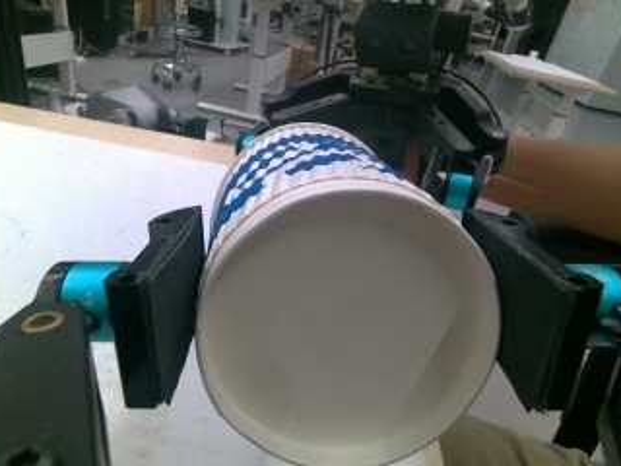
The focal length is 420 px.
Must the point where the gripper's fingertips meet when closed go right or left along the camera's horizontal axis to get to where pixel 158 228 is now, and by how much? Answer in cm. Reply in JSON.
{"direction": "left", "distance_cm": 3.8}

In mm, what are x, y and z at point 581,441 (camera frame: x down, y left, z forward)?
(244, -315, 501)

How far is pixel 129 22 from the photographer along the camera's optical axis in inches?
166.22

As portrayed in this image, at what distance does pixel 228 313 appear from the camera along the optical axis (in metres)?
0.081

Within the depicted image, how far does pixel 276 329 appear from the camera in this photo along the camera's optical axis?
0.082 meters

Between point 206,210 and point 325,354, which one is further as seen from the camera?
point 206,210

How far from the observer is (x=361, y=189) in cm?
7.5

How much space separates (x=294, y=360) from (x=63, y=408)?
0.044 metres

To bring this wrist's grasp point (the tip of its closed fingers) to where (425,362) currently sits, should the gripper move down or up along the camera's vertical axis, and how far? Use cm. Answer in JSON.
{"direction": "down", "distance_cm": 1.9}

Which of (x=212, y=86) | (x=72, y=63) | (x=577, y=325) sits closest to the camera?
(x=577, y=325)

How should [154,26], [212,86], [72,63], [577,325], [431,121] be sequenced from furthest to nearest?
[154,26] > [212,86] > [72,63] > [431,121] > [577,325]

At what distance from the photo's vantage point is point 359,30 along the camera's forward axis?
21.9cm

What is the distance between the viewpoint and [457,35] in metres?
0.217

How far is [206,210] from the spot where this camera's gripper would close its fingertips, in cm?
31.3

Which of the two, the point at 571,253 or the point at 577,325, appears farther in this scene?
the point at 571,253

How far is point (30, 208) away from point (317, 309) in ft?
1.211

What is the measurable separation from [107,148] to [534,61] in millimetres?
3484

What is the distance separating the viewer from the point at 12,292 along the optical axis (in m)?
0.271

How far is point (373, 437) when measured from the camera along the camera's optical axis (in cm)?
9.0

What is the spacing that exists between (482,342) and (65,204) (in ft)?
1.264

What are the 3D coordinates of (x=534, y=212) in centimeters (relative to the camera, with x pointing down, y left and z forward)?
(-1.6, -17.5, 33.5)

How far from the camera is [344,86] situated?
246 millimetres

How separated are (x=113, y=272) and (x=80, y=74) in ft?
11.403

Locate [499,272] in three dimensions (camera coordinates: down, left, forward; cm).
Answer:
(0.8, -3.9, 8.9)

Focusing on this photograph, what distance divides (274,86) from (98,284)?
11.104ft

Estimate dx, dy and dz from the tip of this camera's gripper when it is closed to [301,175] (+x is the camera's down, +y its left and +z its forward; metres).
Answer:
(-0.019, 0.007, -0.028)
